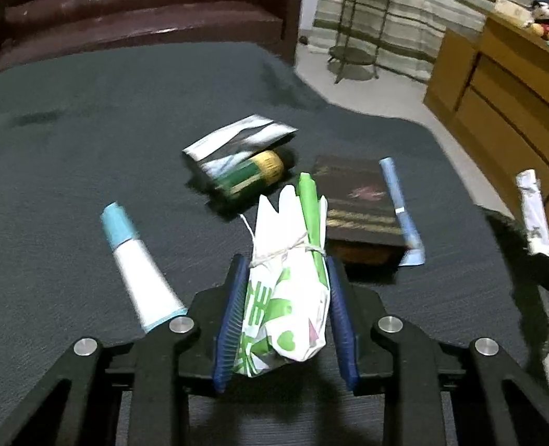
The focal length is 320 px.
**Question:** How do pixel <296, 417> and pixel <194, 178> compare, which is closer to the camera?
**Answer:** pixel <296, 417>

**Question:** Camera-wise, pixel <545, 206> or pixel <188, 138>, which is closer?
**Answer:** pixel <188, 138>

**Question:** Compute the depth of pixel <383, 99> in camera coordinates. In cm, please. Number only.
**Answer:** 157.4

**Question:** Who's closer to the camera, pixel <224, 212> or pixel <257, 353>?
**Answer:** pixel <257, 353>

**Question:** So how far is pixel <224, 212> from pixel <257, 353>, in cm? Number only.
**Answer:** 12.1

